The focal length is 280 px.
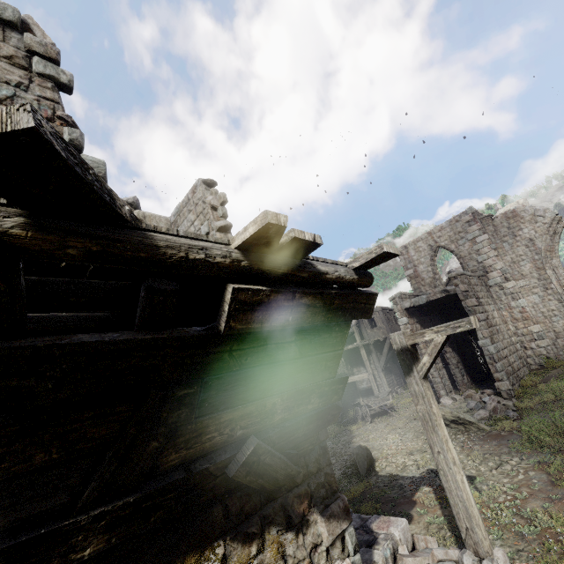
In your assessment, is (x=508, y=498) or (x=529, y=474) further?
(x=529, y=474)

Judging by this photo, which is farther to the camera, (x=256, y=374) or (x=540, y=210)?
(x=540, y=210)

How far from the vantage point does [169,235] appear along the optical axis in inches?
90.6

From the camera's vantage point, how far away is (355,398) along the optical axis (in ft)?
89.5

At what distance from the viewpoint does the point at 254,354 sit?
3166mm

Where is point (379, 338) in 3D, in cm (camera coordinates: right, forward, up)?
(929, 2689, -542)

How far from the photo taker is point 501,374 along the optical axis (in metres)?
13.5

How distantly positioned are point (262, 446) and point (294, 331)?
1429mm

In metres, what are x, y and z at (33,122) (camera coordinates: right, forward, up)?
(-1.08, 1.23, 0.70)

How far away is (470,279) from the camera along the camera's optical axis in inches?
656

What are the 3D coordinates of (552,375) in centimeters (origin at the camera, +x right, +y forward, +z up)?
(1392, 1453, -484)

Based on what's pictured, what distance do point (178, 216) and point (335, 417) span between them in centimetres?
774

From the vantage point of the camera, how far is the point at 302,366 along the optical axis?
391 centimetres

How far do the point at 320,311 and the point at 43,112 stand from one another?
491 centimetres

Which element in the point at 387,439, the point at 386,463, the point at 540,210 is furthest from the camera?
the point at 540,210

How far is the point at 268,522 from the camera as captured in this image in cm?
385

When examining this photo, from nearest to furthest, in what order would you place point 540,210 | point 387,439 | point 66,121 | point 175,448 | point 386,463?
1. point 175,448
2. point 66,121
3. point 386,463
4. point 387,439
5. point 540,210

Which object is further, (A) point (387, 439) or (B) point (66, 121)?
(A) point (387, 439)

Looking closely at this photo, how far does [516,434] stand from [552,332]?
9.81m

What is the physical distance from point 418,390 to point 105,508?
4893mm

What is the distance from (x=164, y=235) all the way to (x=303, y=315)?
186 centimetres

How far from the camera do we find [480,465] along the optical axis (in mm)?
9086

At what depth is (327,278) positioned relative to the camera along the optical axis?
11.8 feet
